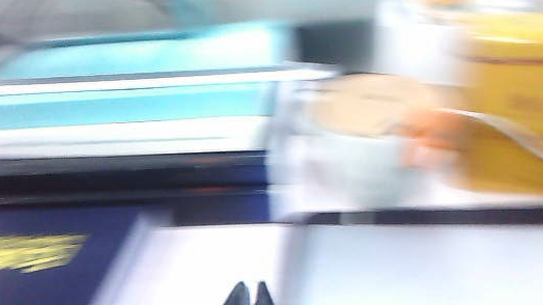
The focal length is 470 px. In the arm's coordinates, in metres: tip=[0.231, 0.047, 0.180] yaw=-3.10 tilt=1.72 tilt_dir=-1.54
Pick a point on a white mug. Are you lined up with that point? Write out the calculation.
White mug: at (362, 141)
Going straight down, the gripper lands: below the image
Error right in the image ≈ 0.041 m
Error up in the image ≈ 0.220 m
Image right, in the arm's axes = (cos(yaw), sin(yaw)) = (cos(-3.10), sin(-3.10)) = (-0.999, -0.042)
Image up, in the arm's axes = (-sin(yaw), cos(yaw)) = (0.042, -0.999)
Move = error right × image right + error up × image up = 0.041 × (-0.999, -0.042) + 0.220 × (0.042, -0.999) = (-0.032, -0.222) m
New position = tip + move = (0.231, 0.047) + (-0.032, -0.222) = (0.199, -0.175) m
Length of the move = √((-0.032)² + (-0.222)²) = 0.224 m
Lined up (within 0.02 m)? 0.224 ≥ 0.02, so no
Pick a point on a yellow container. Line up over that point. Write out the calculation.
Yellow container: at (526, 100)
Going straight down, the gripper lands: below the image
Error right in the image ≈ 0.163 m
Error up in the image ≈ 0.246 m
Image right, in the arm's axes = (cos(yaw), sin(yaw)) = (cos(-3.10), sin(-3.10)) = (-0.999, -0.042)
Image up, in the arm's axes = (-sin(yaw), cos(yaw)) = (0.042, -0.999)
Move = error right × image right + error up × image up = 0.163 × (-0.999, -0.042) + 0.246 × (0.042, -0.999) = (-0.153, -0.253) m
New position = tip + move = (0.231, 0.047) + (-0.153, -0.253) = (0.078, -0.206) m
Length of the move = √((-0.153)² + (-0.253)²) = 0.296 m
Already lined up (within 0.02 m)? 0.296 ≥ 0.02, so no
